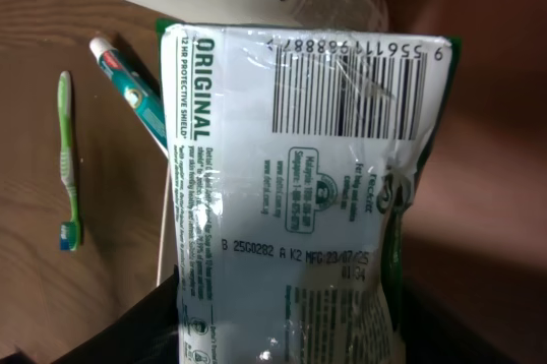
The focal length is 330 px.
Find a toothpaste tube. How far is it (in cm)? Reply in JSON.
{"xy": [137, 94], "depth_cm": 26.3}
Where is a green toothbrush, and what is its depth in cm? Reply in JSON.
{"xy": [71, 227], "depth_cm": 32.9}
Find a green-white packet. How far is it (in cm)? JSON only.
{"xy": [302, 108], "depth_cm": 5.8}
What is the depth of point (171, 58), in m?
0.06
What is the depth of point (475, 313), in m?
0.17
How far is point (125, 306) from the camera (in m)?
0.31
